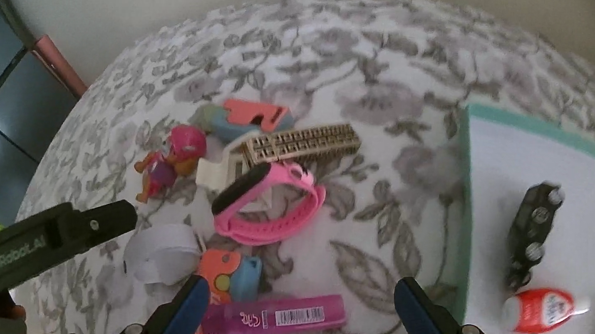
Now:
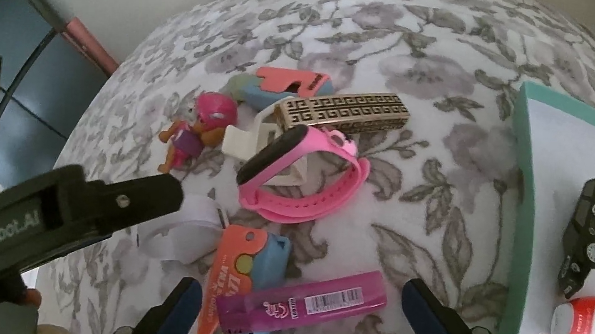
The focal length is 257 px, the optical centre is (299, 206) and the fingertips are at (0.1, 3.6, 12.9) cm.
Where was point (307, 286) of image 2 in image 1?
[277, 299]
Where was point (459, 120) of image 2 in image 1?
[407, 142]
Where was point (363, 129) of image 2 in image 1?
[319, 158]
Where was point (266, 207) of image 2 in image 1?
[238, 232]
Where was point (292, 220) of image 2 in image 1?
[261, 242]
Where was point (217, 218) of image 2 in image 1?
[195, 243]
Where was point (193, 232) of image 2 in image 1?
[175, 257]
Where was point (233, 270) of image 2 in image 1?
[213, 288]
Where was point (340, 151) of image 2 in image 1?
[299, 183]
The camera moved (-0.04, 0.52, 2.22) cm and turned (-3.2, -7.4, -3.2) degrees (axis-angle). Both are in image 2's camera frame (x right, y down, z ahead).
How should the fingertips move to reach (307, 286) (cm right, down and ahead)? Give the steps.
Same point in image 1: (277, 299)
Lens distortion: small
Corrected for the turn = (277, 299) rotated by (3.2, 7.4, 3.2) degrees = (306, 282)
Disparity in y = 282 − 286 = -4 px, too small to triangulate
Depth by eye ≈ 11.6 cm
Right of the camera ≈ 0.4 cm
Down from the camera ≈ 3.8 cm
From the fingertips = (right, down, depth) − fingertips = (0.4, 3.8, 11.6) − (0.1, 3.6, 12.9) = (0.3, 0.2, -1.3) cm
Between the fingers? yes
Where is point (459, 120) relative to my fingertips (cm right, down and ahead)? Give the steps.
Same point in image 1: (407, 142)
Lens distortion: too large to triangulate
Depth by eye ≈ 13.9 cm
Right of the camera ≈ 10.5 cm
Down from the camera ≈ -5.7 cm
From the fingertips = (right, down, depth) − fingertips = (10.5, -5.7, 13.9) − (0.1, 3.6, 12.9) = (10.4, -9.3, 1.0) cm
Between the fingers? no
